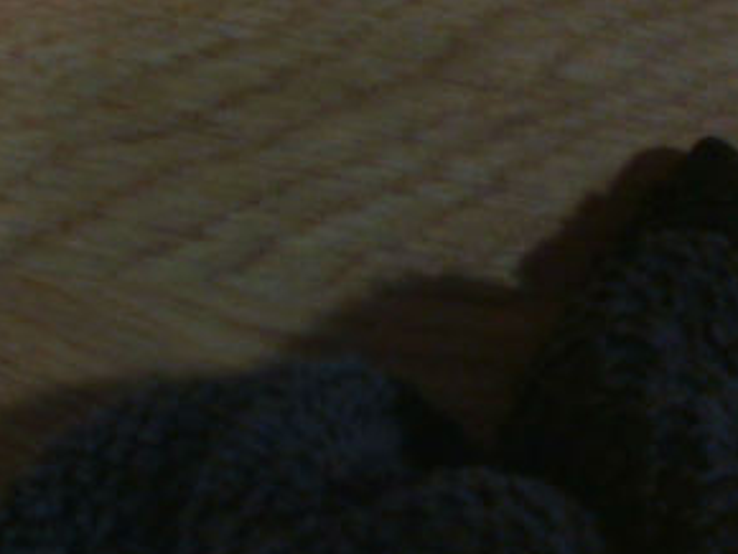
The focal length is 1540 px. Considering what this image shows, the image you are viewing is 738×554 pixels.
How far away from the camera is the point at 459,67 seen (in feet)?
0.763

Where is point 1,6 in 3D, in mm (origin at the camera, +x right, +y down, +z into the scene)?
(-54, -40, 227)

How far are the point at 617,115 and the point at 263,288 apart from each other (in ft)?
0.191

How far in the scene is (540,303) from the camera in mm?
226

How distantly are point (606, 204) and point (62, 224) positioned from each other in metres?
0.079

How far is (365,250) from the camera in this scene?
225mm

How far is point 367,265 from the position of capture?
22.4 cm

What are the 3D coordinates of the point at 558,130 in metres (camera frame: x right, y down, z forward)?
(0.028, -0.021, 0.232)

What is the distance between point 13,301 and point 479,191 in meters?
0.069

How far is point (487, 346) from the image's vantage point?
0.224 meters

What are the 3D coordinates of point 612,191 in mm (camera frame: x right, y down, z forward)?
(35, -12, 231)

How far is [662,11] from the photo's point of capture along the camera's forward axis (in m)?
0.238

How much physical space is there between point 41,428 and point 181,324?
0.025 meters

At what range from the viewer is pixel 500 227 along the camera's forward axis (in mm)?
228

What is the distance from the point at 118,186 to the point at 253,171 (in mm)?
20

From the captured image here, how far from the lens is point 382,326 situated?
0.222 metres

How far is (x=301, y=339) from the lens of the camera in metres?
0.220
